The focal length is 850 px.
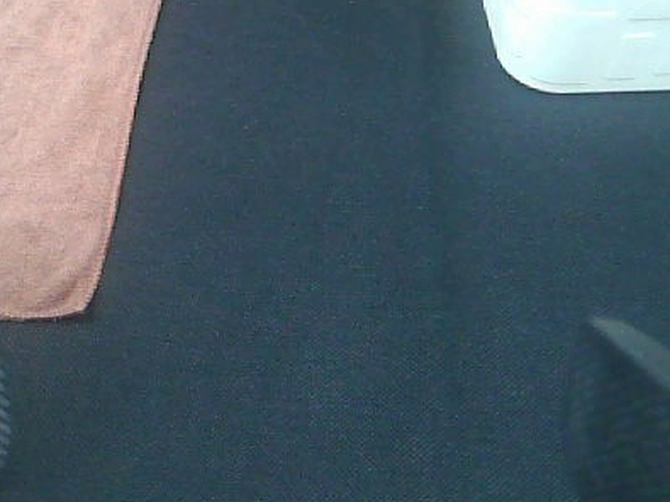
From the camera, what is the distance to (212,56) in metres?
0.47

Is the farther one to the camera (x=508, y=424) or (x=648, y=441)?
(x=508, y=424)

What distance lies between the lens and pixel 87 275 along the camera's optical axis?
390 mm

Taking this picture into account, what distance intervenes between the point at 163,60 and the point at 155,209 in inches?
4.00

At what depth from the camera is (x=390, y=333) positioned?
1.245 feet

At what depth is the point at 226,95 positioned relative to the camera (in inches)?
17.74

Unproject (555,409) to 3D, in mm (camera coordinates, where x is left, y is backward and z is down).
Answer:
(-89, -363, 64)

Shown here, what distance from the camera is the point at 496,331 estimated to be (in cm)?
38.1

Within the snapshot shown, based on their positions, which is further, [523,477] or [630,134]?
[630,134]

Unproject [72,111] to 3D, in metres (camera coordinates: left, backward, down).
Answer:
(0.140, -0.441, -0.074)

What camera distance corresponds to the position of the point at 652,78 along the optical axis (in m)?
0.45

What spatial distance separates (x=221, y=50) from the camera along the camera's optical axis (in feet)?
1.54

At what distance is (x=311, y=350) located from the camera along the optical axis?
0.37 meters

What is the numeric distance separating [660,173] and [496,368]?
140 mm

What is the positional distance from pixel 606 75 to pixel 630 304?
0.415 ft

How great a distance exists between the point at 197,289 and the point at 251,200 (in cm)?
5.4

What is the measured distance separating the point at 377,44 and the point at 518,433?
9.00 inches

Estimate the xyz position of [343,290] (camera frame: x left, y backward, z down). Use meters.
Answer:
(-0.004, -0.390, 0.018)

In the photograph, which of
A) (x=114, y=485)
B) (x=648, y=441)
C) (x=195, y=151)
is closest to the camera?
(x=648, y=441)

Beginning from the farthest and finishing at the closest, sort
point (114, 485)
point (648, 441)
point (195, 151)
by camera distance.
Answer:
point (195, 151), point (114, 485), point (648, 441)

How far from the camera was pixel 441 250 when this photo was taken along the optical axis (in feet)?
1.32

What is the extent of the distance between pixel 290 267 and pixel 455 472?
0.373 feet
